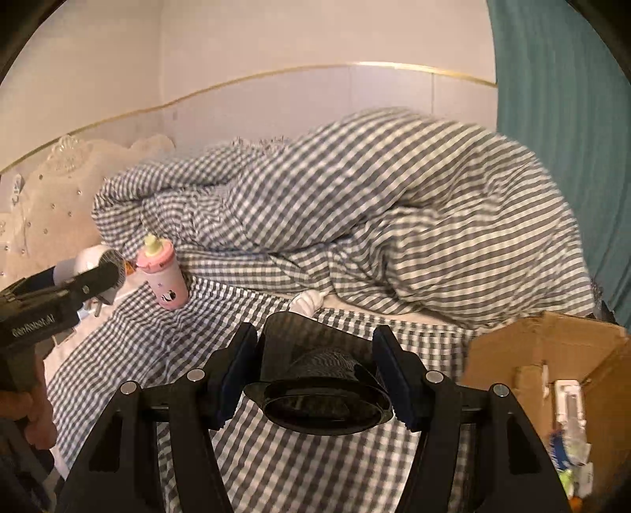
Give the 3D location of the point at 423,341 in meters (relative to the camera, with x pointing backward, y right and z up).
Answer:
(-0.356, 0.174, -0.124)

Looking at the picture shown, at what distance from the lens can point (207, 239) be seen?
1.515 feet

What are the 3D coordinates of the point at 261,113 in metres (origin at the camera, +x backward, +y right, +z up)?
(-1.118, -0.295, 0.821)

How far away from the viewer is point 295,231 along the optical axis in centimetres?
40.3

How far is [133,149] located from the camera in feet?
3.538

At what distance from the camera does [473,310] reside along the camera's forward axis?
314 millimetres

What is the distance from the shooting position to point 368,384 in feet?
0.289

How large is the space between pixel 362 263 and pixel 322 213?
109 mm

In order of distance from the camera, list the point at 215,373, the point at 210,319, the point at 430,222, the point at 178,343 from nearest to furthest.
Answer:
the point at 215,373
the point at 430,222
the point at 178,343
the point at 210,319

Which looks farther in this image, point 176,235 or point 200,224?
point 176,235

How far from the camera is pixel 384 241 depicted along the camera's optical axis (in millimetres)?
351

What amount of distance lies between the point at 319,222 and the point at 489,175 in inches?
12.45

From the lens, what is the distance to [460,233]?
306mm

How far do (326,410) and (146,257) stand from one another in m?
0.452

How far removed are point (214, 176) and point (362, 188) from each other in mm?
378

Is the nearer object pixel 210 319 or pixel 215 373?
pixel 215 373

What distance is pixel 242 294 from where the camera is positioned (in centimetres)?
48.3

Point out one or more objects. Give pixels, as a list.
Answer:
- cardboard box (552, 355)
- dark see-through cup (320, 383)
